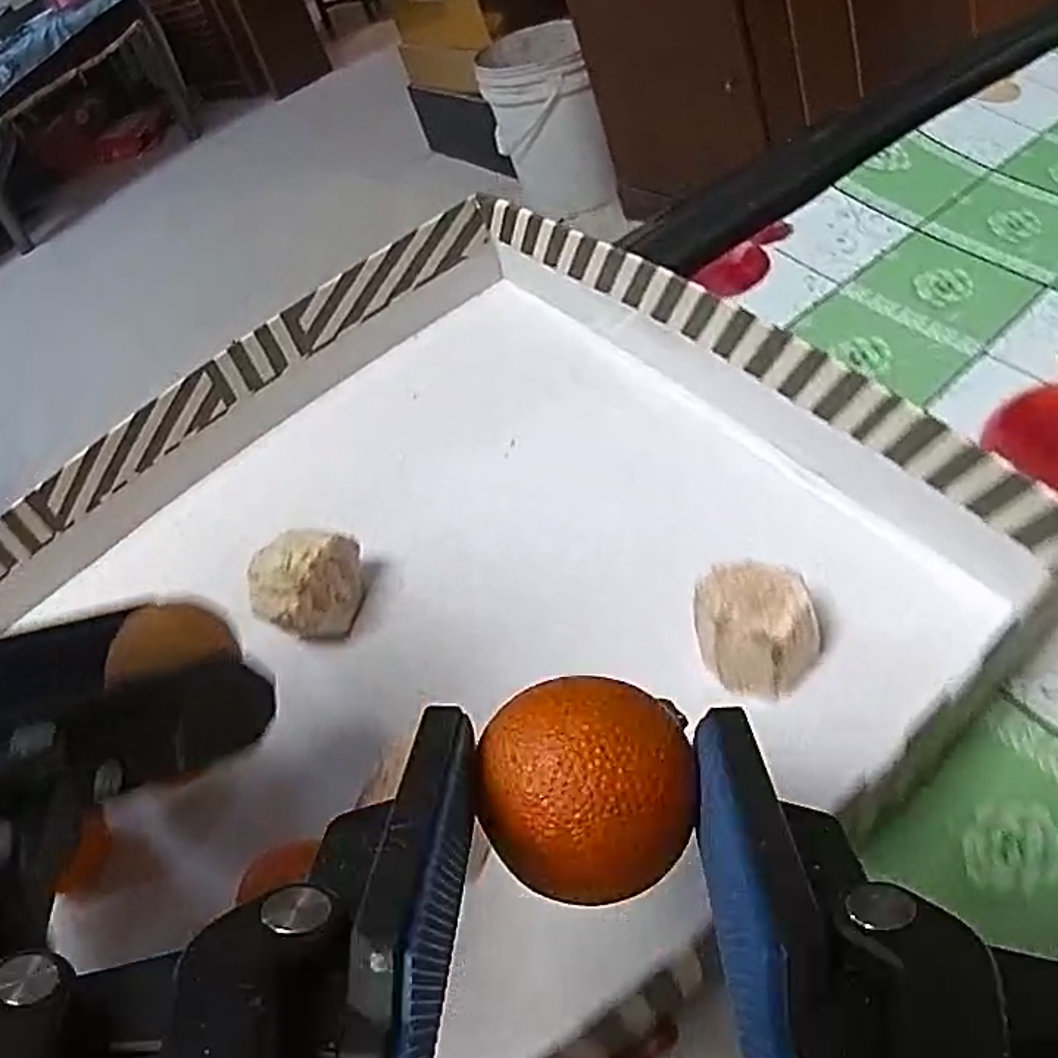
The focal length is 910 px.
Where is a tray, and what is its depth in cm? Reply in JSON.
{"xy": [539, 427], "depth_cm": 26.9}
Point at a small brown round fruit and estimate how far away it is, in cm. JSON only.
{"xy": [587, 773], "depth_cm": 10.8}
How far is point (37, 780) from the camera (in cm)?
10.3
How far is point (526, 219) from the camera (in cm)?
28.3
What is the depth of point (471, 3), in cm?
182.1
